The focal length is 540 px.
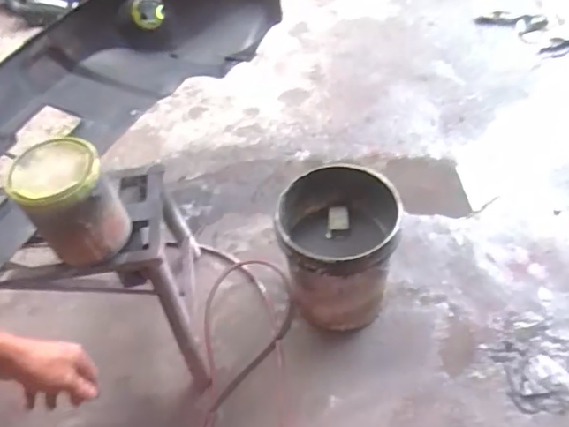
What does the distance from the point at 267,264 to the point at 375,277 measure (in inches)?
14.71

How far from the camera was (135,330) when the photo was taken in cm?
148.7

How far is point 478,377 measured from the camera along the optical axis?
1344 millimetres

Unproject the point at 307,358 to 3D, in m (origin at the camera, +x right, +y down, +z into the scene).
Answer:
(0.059, 0.383, 1.421)

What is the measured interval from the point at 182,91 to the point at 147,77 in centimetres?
57.0

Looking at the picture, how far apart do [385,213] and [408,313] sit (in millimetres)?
276

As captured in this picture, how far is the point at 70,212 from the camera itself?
95.8 centimetres

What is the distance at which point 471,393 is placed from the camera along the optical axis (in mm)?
1321

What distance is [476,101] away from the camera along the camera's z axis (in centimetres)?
190.7

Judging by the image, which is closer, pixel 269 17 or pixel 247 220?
pixel 269 17

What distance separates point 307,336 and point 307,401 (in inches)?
6.96

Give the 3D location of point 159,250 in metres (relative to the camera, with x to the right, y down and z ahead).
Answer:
(-0.250, 0.073, 1.080)

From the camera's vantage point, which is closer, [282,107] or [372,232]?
[372,232]

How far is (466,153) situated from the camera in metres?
1.90

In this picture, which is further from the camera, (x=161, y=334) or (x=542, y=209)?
(x=542, y=209)

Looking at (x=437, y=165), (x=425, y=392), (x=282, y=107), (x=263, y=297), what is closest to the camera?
(x=425, y=392)

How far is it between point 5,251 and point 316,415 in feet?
2.63

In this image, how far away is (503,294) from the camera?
146.5 centimetres

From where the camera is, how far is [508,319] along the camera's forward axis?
142.1 cm

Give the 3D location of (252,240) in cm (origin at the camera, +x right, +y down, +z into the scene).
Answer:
(-9.7, 8.1, 163.1)

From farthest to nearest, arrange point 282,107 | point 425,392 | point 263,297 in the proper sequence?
point 282,107
point 263,297
point 425,392

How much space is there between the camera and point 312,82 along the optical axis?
6.505 ft

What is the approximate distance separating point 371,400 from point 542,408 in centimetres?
39.8
